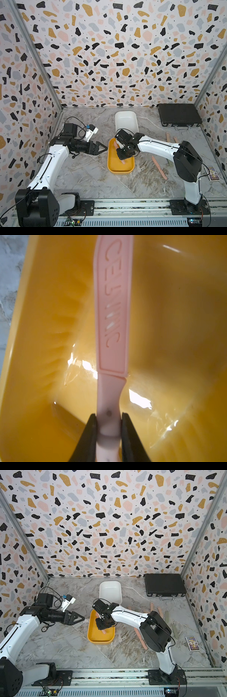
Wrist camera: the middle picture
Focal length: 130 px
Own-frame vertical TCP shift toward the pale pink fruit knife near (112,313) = Up.
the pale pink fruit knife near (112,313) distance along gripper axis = 0.007m.
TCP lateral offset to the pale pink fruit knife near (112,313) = Right: 0.001m.
